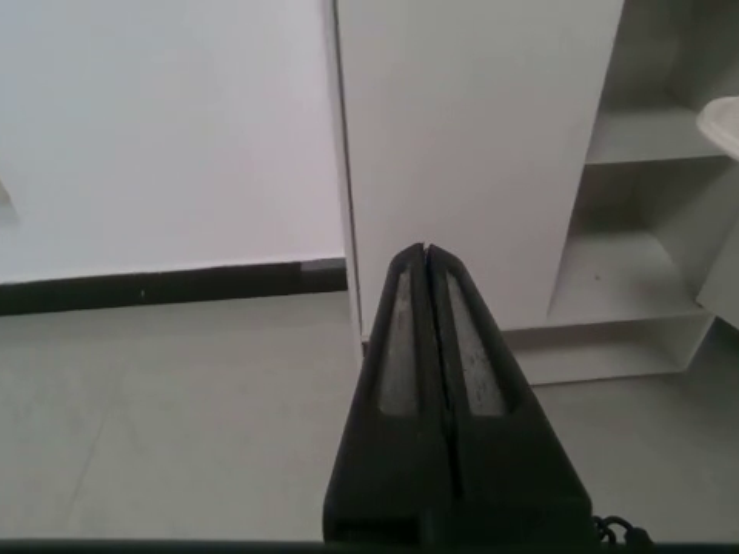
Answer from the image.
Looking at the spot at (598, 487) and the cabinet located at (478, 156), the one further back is the spot at (598, 487).
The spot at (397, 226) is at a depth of 45.2 cm.
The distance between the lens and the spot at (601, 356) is 63.7 cm.
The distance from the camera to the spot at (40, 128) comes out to 60.1 cm.
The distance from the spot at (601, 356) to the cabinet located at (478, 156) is 36.6 cm.
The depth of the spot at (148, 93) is 58.5 cm.
